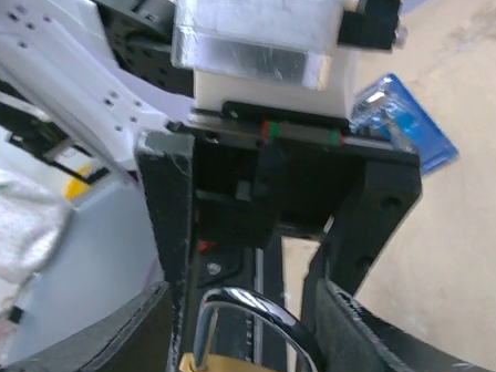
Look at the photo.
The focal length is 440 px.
Operator: Sorting detections by x descending, would the blue card pack at pixel [435, 150] come after or before an object sitting exactly at the image centre?
(A) after
(B) before
Robot: B
Operator: In a horizontally flipped copy of this photo, is the steel shackle at pixel [209, 313] to the right or left of the blue card pack at pixel [435, 150]?
(A) left
(B) right
Robot: B
